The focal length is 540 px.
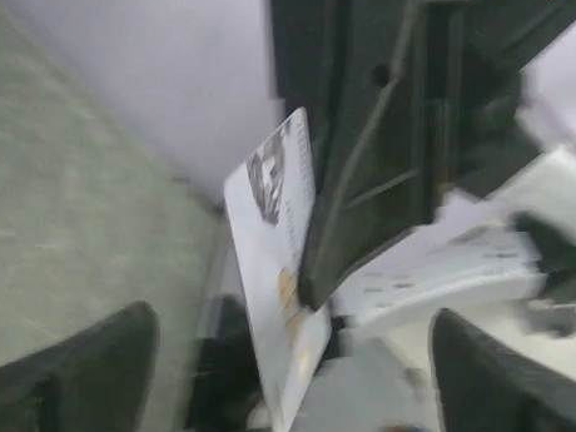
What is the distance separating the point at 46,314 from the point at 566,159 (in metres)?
0.41

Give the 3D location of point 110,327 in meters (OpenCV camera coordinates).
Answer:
(-0.039, 0.024, 0.119)

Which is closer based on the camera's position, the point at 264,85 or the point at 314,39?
the point at 314,39

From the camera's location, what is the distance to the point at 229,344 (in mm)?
566

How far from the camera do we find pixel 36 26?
636 mm

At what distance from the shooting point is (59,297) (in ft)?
1.48

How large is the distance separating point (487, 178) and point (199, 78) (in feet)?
1.52

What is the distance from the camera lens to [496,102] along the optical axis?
10.84 inches

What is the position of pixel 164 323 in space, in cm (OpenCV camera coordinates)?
(-12.2, 10.8, 53.8)

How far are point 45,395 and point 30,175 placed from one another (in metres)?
0.46

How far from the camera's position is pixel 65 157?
0.55m

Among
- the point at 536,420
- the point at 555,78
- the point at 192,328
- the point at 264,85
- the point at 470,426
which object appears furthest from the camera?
the point at 555,78

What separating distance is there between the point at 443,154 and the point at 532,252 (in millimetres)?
337

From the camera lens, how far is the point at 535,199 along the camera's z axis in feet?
1.32

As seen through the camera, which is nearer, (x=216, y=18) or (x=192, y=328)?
(x=192, y=328)

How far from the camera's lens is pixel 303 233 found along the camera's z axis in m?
0.16

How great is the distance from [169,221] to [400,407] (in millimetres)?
541

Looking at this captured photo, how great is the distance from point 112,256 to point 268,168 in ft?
1.42

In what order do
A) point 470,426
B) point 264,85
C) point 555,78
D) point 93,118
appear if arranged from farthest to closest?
1. point 555,78
2. point 264,85
3. point 93,118
4. point 470,426

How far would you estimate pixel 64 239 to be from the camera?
49.0cm

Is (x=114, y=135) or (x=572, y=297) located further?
(x=114, y=135)

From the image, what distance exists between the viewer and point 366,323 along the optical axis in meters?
0.49

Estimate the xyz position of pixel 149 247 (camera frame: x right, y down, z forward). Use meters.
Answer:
(-0.147, 0.034, 0.584)
